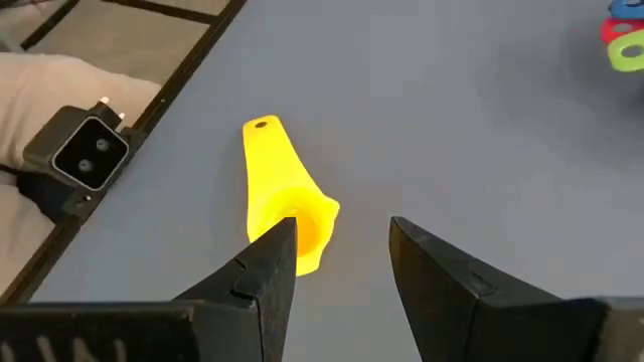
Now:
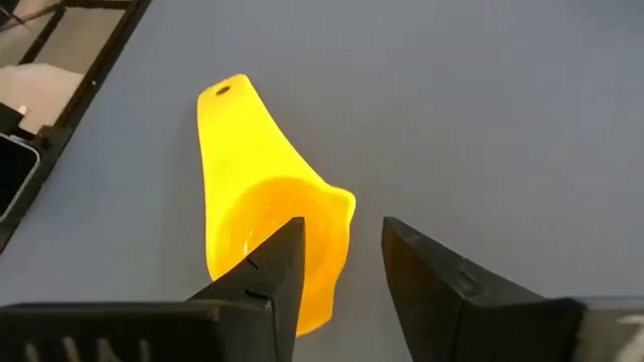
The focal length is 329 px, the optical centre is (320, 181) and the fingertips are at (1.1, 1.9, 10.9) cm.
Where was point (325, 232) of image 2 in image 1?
[318, 225]
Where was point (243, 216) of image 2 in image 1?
[270, 209]
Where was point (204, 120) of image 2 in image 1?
[248, 142]
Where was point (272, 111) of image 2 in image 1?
[294, 143]
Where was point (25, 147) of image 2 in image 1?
[118, 142]
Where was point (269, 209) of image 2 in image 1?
[285, 206]
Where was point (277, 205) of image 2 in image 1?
[290, 205]
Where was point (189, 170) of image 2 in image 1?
[233, 175]
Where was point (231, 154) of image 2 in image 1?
[266, 168]
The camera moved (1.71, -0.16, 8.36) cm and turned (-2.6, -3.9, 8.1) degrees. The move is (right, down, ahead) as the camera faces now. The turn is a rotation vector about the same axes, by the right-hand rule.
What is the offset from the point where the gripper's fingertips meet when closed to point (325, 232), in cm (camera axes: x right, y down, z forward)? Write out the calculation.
In image 1: (318, 225)
Lens distortion: small
With the camera's turn undone = (318, 225) rotated by (2.6, 3.9, -8.1) degrees = (345, 208)
Shift in y = 208 − 232 = -24 px
Pixels from centre = 208 − 181 = 27 px
Depth = (focal length × move down − pixels from centre × move ahead) ÷ shift = (329 × (-0.16) − 27 × 8.36) ÷ (-24) = (-52.64 − 225.72) ÷ (-24) = -278.36 ÷ (-24) = 11.6 cm
Right of the camera = (x − centre x) × depth ÷ focal length = (325 − 320) × 11.6 ÷ 329 = 0.2 cm
Down from the camera = (y − centre y) × depth ÷ focal length = (232 − 181) × 11.6 ÷ 329 = 1.8 cm
Offset = (right, down, depth) − fingertips = (0.2, 1.8, 11.6) − (1.1, 1.9, 10.9) = (-0.9, -0.1, 0.7) cm
Would closing now pinch that exact spot? maybe
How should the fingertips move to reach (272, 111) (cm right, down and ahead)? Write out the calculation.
In image 1: (294, 143)
Lens distortion: small
With the camera's turn undone = (294, 143) rotated by (2.6, 3.9, -8.1) degrees = (310, 130)
Shift in x = 310 − 272 = 38 px
Pixels from centre = 310 − 320 = -10 px
Depth = (focal length × move right − pixels from centre × move ahead) ÷ shift = (329 × 1.71 − (-10) × 8.36) ÷ 38 = (562.59 − (-83.6)) ÷ 38 = 646.19 ÷ 38 = 17.0 cm
Right of the camera = (x − centre x) × depth ÷ focal length = (272 − 320) × 17.0 ÷ 329 = -2.5 cm
Down from the camera = (y − centre y) × depth ÷ focal length = (111 − 181) × 17.0 ÷ 329 = -3.6 cm
Offset = (right, down, depth) − fingertips = (-2.5, -3.6, 17.0) − (1.1, 1.9, 10.9) = (-3.6, -5.5, 6.1) cm
Would closing now pinch that exact spot? no
